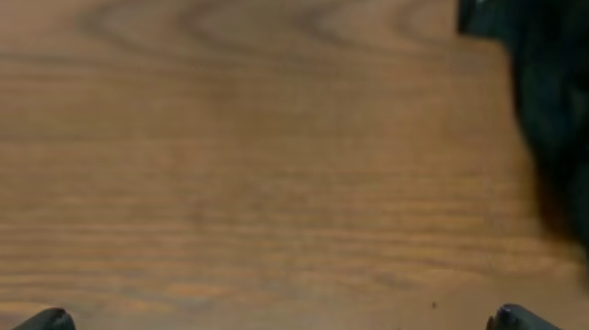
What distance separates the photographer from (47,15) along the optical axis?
453 mm

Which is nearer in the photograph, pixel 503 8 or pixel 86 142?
pixel 86 142

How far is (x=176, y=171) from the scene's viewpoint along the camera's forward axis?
0.440 metres

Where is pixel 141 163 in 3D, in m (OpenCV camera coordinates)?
(-0.130, -0.002, 0.437)

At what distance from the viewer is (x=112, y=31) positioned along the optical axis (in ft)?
1.504

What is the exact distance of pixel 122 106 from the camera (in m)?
0.445

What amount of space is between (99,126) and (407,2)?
0.315m

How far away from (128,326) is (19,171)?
15.5 cm

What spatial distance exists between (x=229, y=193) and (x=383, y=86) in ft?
0.577

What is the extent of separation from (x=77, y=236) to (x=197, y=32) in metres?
0.206

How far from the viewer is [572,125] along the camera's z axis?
0.479 m

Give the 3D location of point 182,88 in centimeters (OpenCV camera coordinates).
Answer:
(-9.9, -6.8, 45.7)

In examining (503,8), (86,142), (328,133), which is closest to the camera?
(86,142)

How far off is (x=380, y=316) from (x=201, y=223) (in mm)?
169

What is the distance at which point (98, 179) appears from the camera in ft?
1.407

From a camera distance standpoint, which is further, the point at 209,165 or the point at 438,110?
the point at 438,110

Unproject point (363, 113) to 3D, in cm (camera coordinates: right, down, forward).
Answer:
(6.3, -4.7, 47.7)

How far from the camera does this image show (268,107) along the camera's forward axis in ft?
1.527

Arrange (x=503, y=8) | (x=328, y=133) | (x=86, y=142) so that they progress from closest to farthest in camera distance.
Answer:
(x=86, y=142) < (x=328, y=133) < (x=503, y=8)

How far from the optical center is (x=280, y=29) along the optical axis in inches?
19.03

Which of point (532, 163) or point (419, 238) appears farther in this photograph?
point (532, 163)

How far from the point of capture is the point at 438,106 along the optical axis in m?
0.490

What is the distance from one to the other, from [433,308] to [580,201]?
0.164 metres
